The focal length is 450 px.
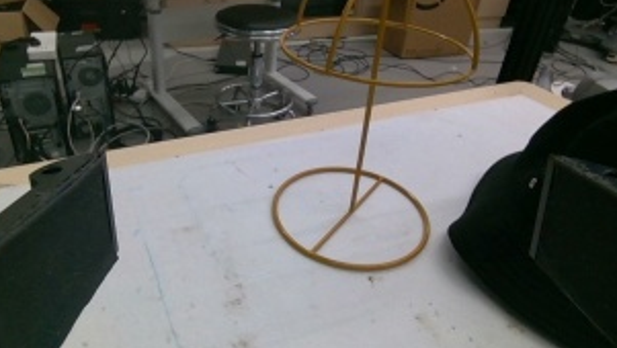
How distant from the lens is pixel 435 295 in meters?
0.391

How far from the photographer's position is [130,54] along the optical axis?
2519 mm

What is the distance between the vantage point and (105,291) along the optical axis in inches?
14.05

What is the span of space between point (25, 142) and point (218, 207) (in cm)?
128.3

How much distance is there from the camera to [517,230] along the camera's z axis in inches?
15.08

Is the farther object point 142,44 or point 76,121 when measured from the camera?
point 142,44

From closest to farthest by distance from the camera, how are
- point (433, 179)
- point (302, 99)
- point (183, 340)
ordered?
point (183, 340) < point (433, 179) < point (302, 99)

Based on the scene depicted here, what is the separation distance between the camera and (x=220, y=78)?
2.316m

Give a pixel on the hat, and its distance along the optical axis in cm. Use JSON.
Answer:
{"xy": [603, 138], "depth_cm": 34.7}

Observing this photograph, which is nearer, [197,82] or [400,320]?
[400,320]

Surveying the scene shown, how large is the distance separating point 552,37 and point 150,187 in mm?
3208

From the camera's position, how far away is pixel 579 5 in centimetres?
346.5

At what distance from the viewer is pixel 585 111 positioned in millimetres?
379

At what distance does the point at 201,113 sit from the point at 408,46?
1540 mm

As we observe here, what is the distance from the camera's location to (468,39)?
9.952ft

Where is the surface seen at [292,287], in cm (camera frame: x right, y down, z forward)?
(-1.5, 9.6, 38.2)

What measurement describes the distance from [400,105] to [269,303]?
43.7 centimetres

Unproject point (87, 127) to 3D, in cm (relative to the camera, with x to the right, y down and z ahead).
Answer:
(-85.1, -17.6, 164.5)
